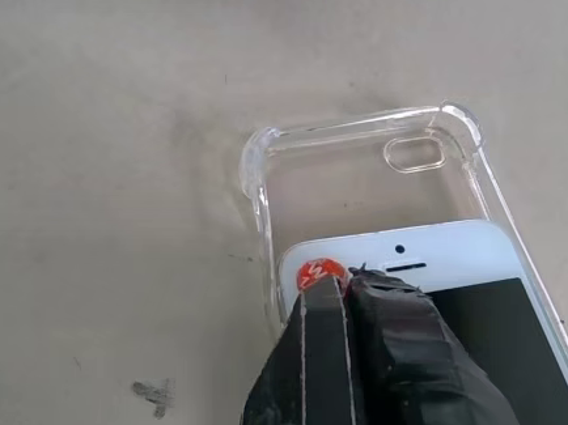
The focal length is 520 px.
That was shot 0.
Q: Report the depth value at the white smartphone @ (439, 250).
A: Close to 4.5 inches.
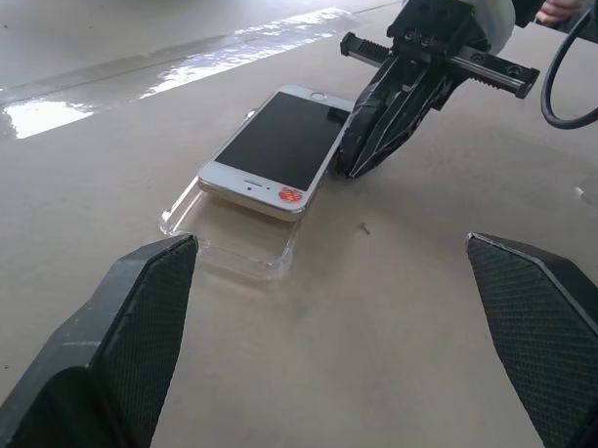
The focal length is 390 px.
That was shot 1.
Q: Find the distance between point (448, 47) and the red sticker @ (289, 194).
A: My estimate is 4.4 inches.
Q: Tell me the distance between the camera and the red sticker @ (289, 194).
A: Approximately 6.8 inches.
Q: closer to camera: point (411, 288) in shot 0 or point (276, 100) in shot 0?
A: I'd say point (411, 288) in shot 0.
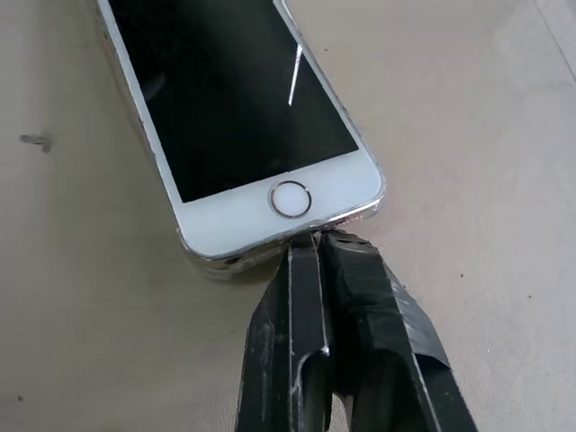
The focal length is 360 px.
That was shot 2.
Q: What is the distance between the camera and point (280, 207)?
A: Approximately 3.7 inches.
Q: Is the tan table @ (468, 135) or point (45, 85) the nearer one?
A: Point (45, 85) sits closer.
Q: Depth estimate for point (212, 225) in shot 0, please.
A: Depth: 4.2 inches.
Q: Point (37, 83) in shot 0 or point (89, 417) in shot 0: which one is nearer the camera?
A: It looks like point (89, 417) in shot 0 is nearer.
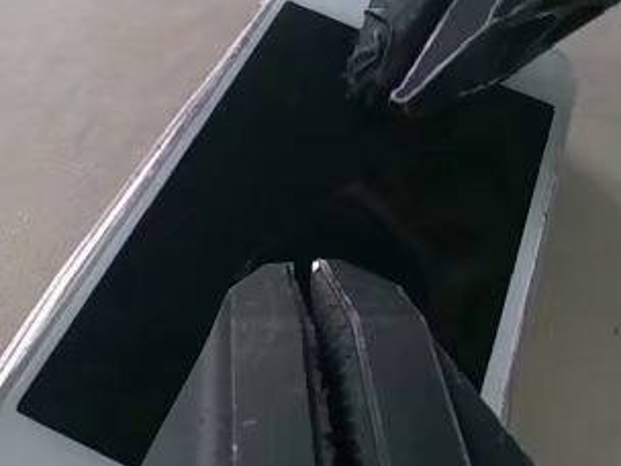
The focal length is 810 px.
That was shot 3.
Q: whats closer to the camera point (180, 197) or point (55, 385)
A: The nearer one is point (55, 385).
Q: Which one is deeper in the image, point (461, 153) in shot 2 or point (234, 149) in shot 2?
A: Point (461, 153) in shot 2, I'd say.
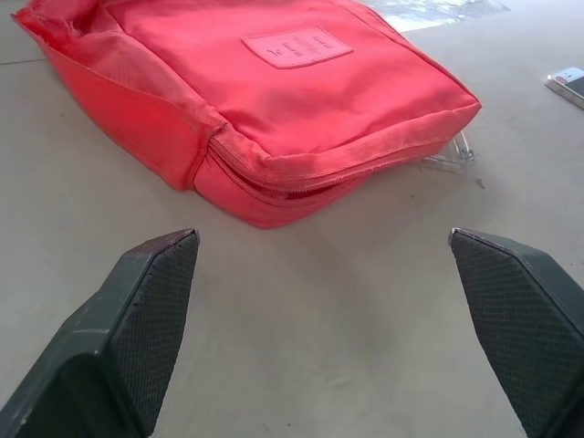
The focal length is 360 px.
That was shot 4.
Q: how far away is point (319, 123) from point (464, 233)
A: They're about 4.2 inches apart.
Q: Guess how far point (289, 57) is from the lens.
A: The depth is 8.4 inches.
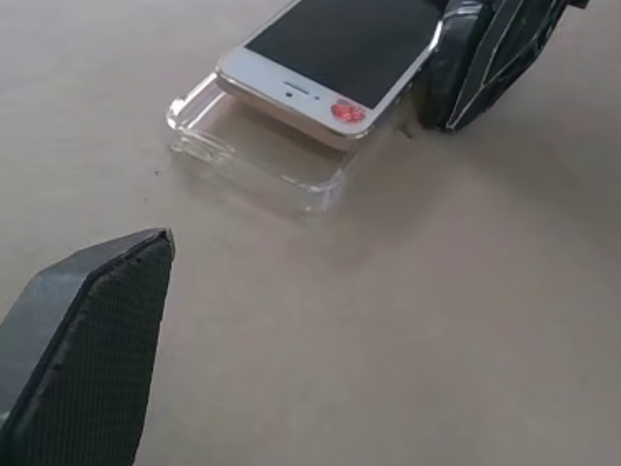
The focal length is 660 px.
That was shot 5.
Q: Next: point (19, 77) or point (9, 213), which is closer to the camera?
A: Point (9, 213), I think.
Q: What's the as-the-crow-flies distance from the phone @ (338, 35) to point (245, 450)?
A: It's about 5.6 inches.
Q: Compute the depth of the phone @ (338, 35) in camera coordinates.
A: 8.8 inches.
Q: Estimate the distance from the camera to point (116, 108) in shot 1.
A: About 8.8 inches from the camera.
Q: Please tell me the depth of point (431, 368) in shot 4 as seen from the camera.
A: Estimated at 5.6 inches.
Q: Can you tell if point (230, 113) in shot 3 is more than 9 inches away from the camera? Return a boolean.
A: false
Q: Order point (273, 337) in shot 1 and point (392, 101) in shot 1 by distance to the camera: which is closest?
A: Point (273, 337) in shot 1 is nearer.
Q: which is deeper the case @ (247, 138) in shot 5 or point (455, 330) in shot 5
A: The case @ (247, 138) in shot 5 is further away.
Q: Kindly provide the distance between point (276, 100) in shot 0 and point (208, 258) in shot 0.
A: That's roughly 1.6 inches.
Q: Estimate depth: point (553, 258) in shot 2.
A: It's 4.8 inches away.
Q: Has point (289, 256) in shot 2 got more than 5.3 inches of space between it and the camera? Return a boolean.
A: false
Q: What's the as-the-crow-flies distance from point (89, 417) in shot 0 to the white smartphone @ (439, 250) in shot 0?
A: About 3.1 inches apart.
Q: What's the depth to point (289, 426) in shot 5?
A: Its depth is about 5.7 inches.
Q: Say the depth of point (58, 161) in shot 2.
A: It's roughly 4.0 inches from the lens.
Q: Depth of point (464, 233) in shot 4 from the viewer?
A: Approximately 3.7 inches.
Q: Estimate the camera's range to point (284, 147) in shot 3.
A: I'd estimate 5.0 inches.
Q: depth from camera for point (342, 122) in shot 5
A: Roughly 7.8 inches from the viewpoint.
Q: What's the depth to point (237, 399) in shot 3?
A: It's about 2.6 inches away.
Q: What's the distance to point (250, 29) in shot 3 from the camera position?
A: It's about 6.0 inches away.
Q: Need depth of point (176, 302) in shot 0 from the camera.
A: I'd say 3.9 inches.
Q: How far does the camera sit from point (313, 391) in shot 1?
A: The camera is 4.9 inches from point (313, 391) in shot 1.
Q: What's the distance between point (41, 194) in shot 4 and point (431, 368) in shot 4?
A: 7.2 inches or so.
